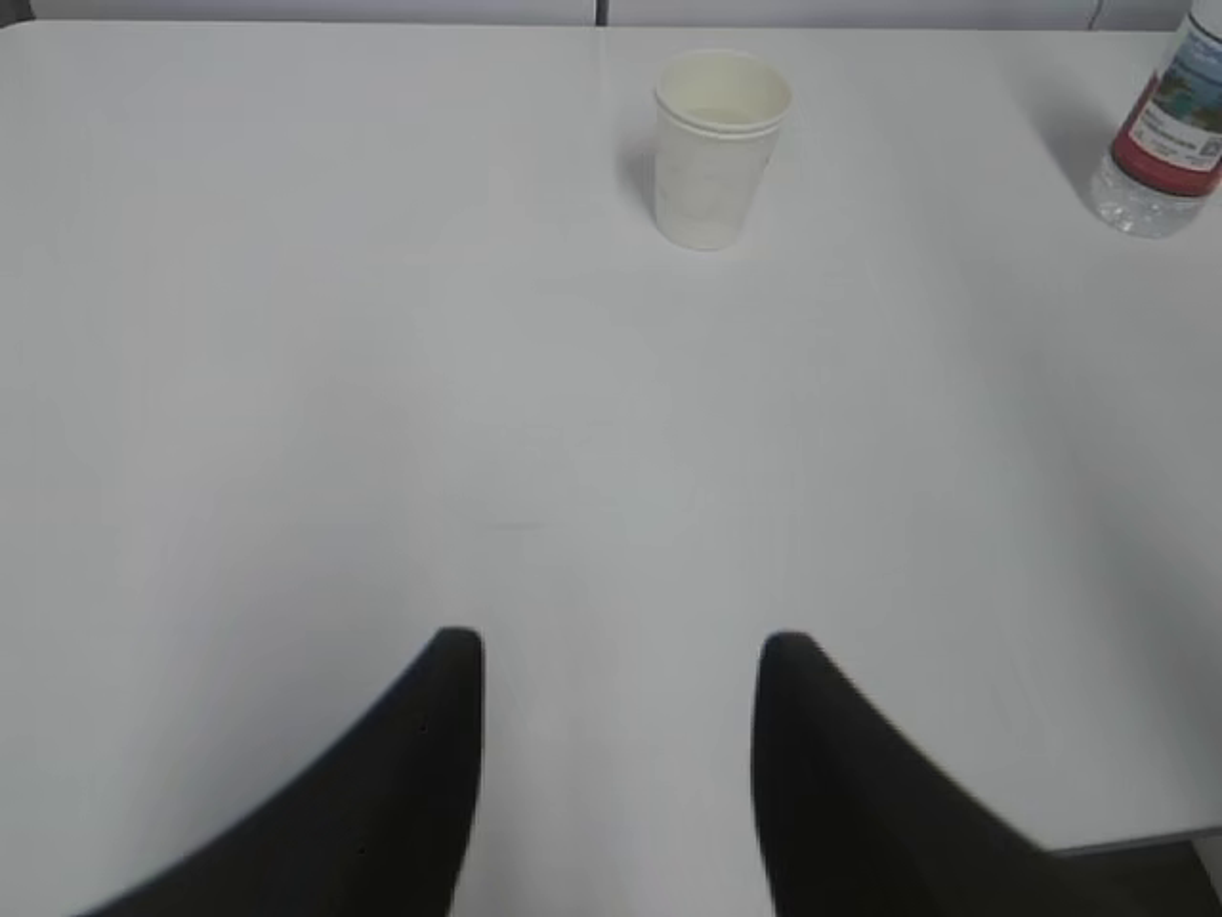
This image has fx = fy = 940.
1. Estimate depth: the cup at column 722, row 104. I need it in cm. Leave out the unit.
52.0
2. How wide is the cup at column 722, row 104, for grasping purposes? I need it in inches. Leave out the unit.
2.3
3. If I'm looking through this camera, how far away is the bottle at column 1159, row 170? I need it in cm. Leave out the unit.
52.7
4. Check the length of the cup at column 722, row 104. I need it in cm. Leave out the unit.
10.3
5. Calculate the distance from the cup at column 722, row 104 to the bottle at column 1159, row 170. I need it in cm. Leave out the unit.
24.6
